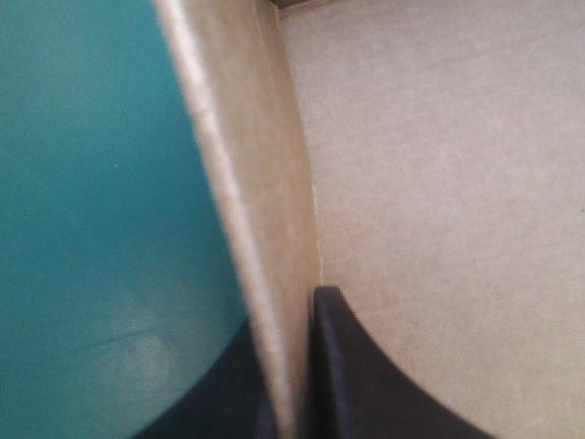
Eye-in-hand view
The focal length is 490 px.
The tray floor seen at (459, 176) lies at roughly 161 mm from the camera.
Point (322, 112) lies at roughly 162 mm from the camera.
Point (354, 76) is at a depth of 160 mm.
The camera sees point (313, 52) at a depth of 160 mm.
Taking depth into account, the tray floor seen at (459, 176) and point (354, 76) are 48 mm apart.
Seen from the camera, of point (533, 243) and point (11, 434) the further one is point (11, 434).
The image puts point (42, 393) at a depth of 191 mm.
